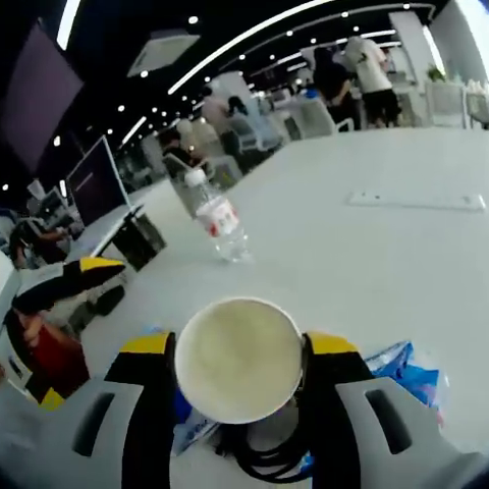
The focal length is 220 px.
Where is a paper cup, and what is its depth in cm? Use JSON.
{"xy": [238, 346], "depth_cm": 10.3}
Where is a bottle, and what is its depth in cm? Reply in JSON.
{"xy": [214, 209], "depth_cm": 33.5}
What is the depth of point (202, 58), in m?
3.150
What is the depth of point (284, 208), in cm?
47.4
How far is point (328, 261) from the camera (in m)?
0.292
